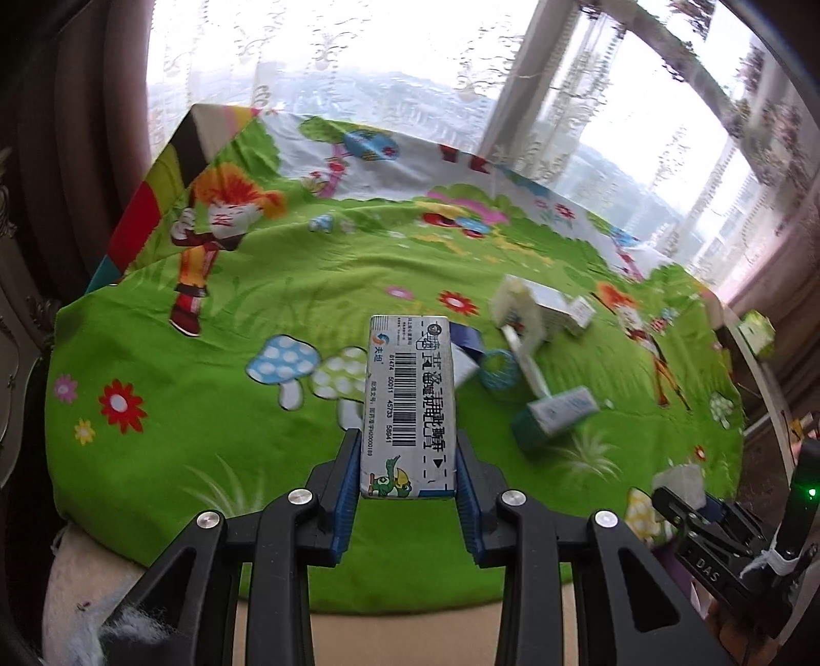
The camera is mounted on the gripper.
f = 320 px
the long white barcode box grip opening	1.2 in
depth reading for the long white barcode box	4.2 in
